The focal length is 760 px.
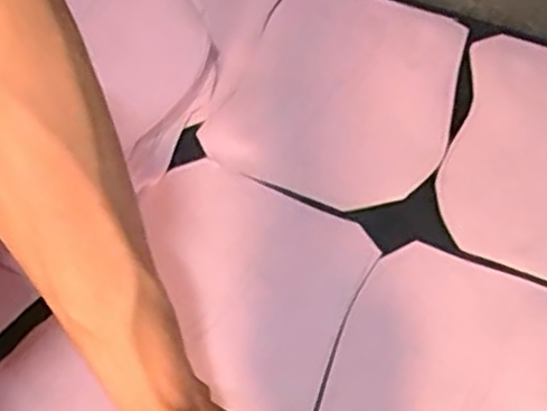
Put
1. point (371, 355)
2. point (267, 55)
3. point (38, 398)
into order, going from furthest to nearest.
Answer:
1. point (267, 55)
2. point (371, 355)
3. point (38, 398)

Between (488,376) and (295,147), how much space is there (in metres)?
0.242

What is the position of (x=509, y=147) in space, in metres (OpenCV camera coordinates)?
(0.202, -0.050, 0.650)

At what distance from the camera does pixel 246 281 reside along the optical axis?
55.7 cm

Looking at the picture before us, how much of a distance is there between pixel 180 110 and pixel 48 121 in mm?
326

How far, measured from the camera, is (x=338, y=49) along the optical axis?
2.370ft

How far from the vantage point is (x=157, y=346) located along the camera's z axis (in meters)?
0.357

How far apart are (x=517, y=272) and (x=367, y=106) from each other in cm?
20.0

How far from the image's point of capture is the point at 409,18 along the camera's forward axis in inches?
29.70

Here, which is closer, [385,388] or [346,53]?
[385,388]

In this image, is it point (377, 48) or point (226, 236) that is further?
point (377, 48)

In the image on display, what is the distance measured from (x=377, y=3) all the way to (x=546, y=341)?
39.3 centimetres

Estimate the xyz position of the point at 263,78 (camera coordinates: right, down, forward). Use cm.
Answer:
(-0.9, -11.1, 67.9)

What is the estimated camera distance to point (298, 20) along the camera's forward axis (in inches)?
29.57

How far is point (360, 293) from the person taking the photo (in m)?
0.549

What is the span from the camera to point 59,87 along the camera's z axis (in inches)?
12.61

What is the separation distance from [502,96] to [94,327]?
0.477m

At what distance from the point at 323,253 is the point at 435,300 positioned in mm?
91

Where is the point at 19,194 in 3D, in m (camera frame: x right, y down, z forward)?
(-0.108, -0.005, 0.329)

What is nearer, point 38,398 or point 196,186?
point 38,398

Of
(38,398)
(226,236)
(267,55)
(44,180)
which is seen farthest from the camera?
(267,55)

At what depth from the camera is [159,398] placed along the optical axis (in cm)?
35.8

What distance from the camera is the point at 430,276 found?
0.552 meters
